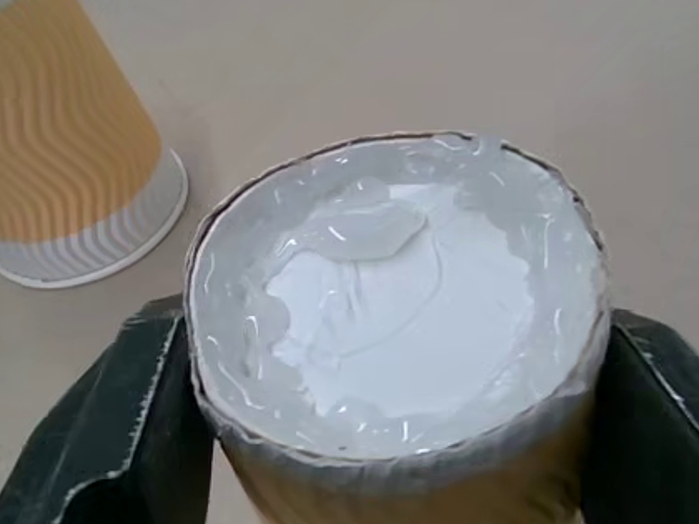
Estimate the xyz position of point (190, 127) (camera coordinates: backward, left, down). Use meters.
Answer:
(-0.248, 0.060, -0.051)

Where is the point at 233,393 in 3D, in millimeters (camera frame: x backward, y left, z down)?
(-73, 13, 15)

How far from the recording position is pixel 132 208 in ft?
0.68

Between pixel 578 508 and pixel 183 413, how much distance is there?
0.05 m

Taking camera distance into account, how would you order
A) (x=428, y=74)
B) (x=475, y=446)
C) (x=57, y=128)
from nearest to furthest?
(x=475, y=446) < (x=57, y=128) < (x=428, y=74)

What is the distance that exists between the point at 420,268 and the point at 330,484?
2.9 cm

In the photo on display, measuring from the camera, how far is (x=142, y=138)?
0.21 metres

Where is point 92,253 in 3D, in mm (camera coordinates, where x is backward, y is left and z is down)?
(-204, 81, -3)

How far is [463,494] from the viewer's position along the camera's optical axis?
7.0 centimetres

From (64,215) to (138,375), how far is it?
0.14m

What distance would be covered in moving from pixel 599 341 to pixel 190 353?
0.155 feet

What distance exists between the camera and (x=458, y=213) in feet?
0.29

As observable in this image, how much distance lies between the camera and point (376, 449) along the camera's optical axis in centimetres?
6.7

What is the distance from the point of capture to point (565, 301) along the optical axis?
76mm

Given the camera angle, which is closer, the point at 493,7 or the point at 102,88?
the point at 102,88

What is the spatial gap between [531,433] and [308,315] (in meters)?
0.03

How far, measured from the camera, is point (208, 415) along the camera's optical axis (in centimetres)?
7.4

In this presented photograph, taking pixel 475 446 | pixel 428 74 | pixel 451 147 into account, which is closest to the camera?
pixel 475 446

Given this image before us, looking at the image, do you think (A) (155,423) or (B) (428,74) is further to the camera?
(B) (428,74)

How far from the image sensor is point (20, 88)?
0.17 metres

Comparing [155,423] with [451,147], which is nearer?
[155,423]

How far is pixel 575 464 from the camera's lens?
0.270 feet

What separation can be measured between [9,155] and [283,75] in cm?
11.7
